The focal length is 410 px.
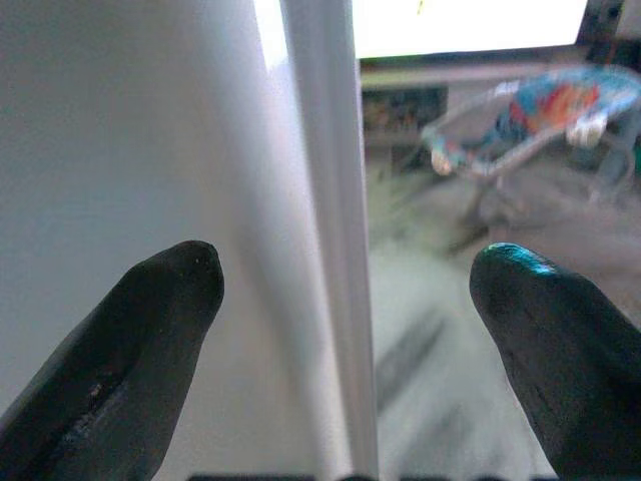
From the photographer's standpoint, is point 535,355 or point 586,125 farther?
point 586,125

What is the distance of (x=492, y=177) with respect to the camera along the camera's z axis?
44.32 inches

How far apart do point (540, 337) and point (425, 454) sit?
2.677ft

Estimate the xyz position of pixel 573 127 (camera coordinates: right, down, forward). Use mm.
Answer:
(683, -307, 1113)

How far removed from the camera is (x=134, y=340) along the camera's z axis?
0.212ft

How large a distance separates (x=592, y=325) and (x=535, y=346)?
0.013 metres

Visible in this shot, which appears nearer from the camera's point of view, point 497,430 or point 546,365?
point 546,365

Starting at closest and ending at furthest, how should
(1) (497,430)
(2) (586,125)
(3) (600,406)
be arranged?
(3) (600,406)
(1) (497,430)
(2) (586,125)

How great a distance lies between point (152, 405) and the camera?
69 millimetres

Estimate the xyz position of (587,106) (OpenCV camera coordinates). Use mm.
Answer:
(807, -407, 1244)

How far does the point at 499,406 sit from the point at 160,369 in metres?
0.909

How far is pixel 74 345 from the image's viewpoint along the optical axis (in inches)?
2.47

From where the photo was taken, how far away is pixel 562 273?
0.258ft

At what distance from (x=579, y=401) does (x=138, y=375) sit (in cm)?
7.0

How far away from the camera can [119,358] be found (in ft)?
0.202

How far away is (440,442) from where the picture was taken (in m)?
0.788

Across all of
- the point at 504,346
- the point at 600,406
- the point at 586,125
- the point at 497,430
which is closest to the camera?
the point at 600,406

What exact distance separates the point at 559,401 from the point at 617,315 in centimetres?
1.7

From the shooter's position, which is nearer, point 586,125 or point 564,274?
point 564,274

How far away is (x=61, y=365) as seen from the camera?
0.197 ft

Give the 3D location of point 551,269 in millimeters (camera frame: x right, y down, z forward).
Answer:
(45, 6, 80)

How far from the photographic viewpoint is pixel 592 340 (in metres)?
0.064

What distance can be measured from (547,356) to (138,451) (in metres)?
0.071
